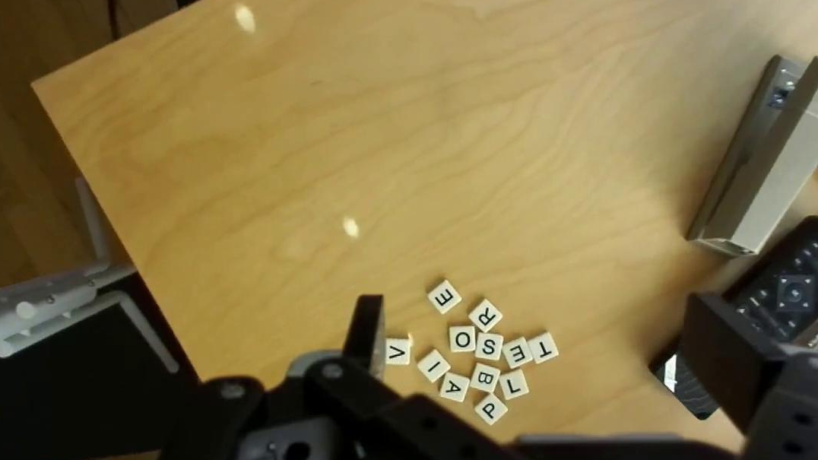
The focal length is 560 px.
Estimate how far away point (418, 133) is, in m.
0.391
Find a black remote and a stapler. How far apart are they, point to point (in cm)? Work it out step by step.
Black remote: pixel (794, 292), depth ≈ 38.4 cm
Stapler: pixel (778, 158), depth ≈ 34.6 cm
Offset across the image ≈ 9.3 cm
Depth offset = 38.4 − 34.6 = 3.8 cm
Straight-line distance = √(offset across the image² + depth offset²) = √(9.3² + 3.8²) = 10.0 cm
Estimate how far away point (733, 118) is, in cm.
39.3
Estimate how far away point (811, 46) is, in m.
0.385
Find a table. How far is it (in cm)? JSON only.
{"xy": [283, 158], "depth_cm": 39.0}
